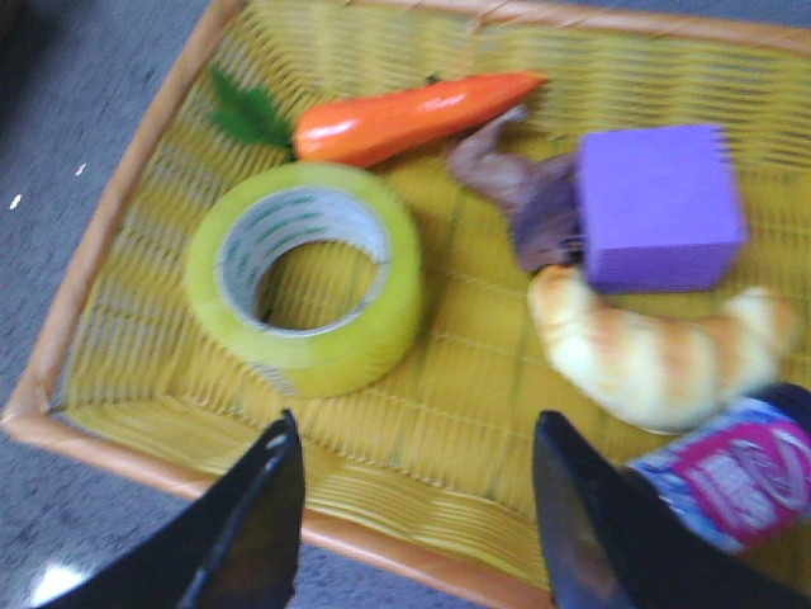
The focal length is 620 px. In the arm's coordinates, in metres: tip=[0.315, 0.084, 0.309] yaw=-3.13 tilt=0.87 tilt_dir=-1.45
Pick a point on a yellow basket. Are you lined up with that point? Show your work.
Yellow basket: pixel (418, 457)
Where the gripper would land if lowered vertically: (459, 541)
Error right in the picture: about -0.020 m
Error up in the picture: about 0.044 m
Picture right, in the arm's axes = (cos(yaw), sin(yaw)) = (cos(-3.13), sin(-3.13)) = (-1.000, -0.012)
Picture up, in the arm's axes = (-sin(yaw), cos(yaw)) = (0.012, -1.000)
Move = error right * picture right + error up * picture up = -0.020 * (-1.000, -0.012) + 0.044 * (0.012, -1.000) = (0.021, -0.044) m
Goal = tip + move = (0.315, 0.084) + (0.021, -0.044) = (0.336, 0.040) m
Length of the move = sqrt(0.021^2 + (-0.044)^2) = 0.049 m
Lined up (within 0.02 m)? 0.049 >= 0.02, so no
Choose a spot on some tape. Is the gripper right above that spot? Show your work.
Tape: pixel (292, 206)
Where the gripper would land if lowered vertically: (459, 541)
Error right in the picture: about -0.076 m
Error up in the picture: about 0.166 m
Picture right, in the arm's axes = (cos(yaw), sin(yaw)) = (cos(-3.13), sin(-3.13)) = (-1.000, -0.012)
Picture up, in the arm's axes = (-sin(yaw), cos(yaw)) = (0.012, -1.000)
Move = error right * picture right + error up * picture up = -0.076 * (-1.000, -0.012) + 0.166 * (0.012, -1.000) = (0.078, -0.165) m
Goal = tip + move = (0.315, 0.084) + (0.078, -0.165) = (0.393, -0.081) m
Length of the move = sqrt(0.078^2 + (-0.165)^2) = 0.183 m
Lined up (within 0.02 m)? 0.183 >= 0.02, so no
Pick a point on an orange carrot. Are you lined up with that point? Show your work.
Orange carrot: pixel (359, 132)
Where the gripper would land if lowered vertically: (459, 541)
Error right in the picture: about -0.043 m
Error up in the picture: about 0.215 m
Picture right, in the arm's axes = (cos(yaw), sin(yaw)) = (cos(-3.13), sin(-3.13)) = (-1.000, -0.012)
Picture up, in the arm's axes = (-sin(yaw), cos(yaw)) = (0.012, -1.000)
Move = error right * picture right + error up * picture up = -0.043 * (-1.000, -0.012) + 0.215 * (0.012, -1.000) = (0.046, -0.214) m
Goal = tip + move = (0.315, 0.084) + (0.046, -0.214) = (0.361, -0.130) m
Length of the move = sqrt(0.046^2 + (-0.214)^2) = 0.219 m
Lined up (within 0.02 m)? 0.219 >= 0.02, so no
